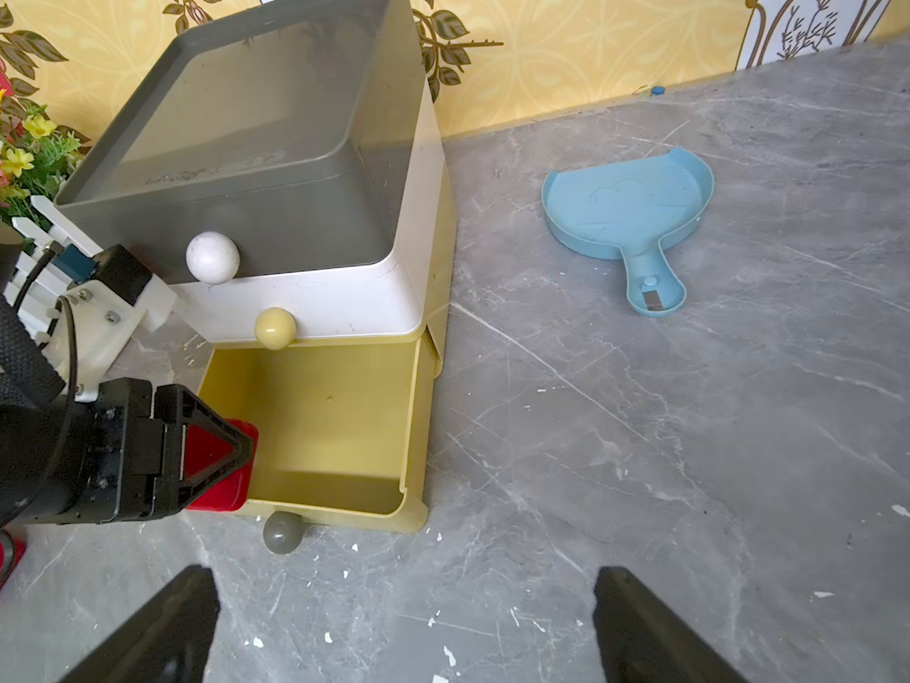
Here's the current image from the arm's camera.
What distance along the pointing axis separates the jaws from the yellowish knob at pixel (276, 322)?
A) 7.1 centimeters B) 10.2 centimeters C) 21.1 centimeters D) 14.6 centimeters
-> C
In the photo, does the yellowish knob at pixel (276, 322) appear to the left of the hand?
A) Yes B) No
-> A
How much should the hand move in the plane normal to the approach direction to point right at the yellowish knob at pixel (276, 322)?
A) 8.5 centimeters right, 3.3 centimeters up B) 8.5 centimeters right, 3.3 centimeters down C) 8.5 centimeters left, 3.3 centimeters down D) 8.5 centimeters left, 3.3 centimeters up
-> C
